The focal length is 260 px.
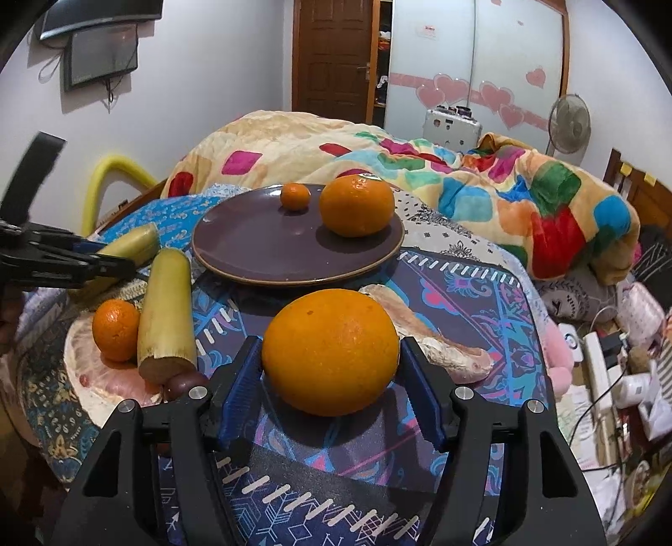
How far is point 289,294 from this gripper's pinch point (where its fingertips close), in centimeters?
6.5

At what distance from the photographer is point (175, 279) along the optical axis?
0.147m

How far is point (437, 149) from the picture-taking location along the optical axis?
84.6 centimetres

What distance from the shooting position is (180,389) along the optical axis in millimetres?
105

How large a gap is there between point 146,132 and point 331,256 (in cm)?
143.5

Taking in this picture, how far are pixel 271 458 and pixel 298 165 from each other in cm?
51.8

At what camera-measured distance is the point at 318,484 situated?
0.289 feet

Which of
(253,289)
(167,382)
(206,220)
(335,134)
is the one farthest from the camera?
(335,134)

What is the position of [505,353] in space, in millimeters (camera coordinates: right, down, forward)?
(120, 51, 141)

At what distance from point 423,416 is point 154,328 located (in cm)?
12.6

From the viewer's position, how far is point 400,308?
159 mm

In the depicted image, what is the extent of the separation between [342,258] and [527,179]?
630 mm

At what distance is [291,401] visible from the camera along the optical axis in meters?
0.097

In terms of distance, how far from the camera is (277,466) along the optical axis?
9.3 cm

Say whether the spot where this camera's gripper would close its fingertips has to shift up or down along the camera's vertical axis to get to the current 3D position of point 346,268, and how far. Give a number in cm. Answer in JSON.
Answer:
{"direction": "up", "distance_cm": 4.4}

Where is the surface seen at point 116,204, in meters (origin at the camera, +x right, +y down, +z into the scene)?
(-1.061, -0.372, 0.940)

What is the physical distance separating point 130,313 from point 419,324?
170 millimetres

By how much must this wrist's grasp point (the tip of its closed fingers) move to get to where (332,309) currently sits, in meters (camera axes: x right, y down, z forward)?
(0.001, -0.024, -0.025)

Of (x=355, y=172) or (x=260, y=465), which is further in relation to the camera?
(x=355, y=172)

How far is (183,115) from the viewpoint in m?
1.163

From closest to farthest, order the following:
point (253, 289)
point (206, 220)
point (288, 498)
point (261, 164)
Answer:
point (288, 498), point (253, 289), point (206, 220), point (261, 164)

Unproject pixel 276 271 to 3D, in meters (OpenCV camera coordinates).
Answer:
(-0.038, -0.006, 0.192)

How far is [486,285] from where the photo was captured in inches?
7.59

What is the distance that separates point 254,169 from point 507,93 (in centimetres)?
193.7

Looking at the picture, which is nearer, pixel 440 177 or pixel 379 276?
pixel 379 276

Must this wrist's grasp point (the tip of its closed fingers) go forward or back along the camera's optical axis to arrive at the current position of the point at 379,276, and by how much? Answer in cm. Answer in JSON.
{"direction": "forward", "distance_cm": 7.2}

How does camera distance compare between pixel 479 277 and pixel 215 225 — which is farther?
pixel 215 225
